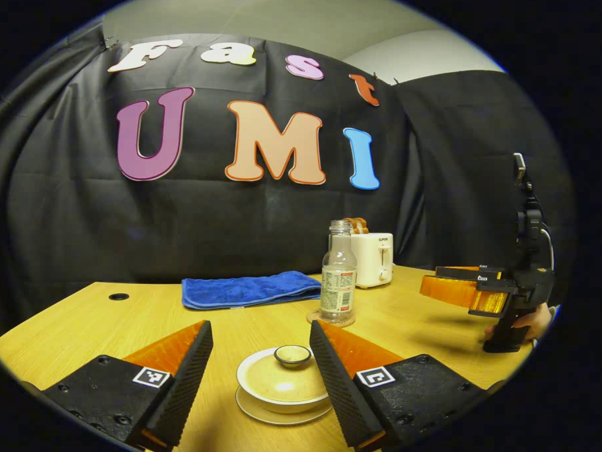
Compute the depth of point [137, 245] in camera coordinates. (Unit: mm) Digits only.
452
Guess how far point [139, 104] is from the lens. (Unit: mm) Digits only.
403
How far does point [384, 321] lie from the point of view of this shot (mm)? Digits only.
329
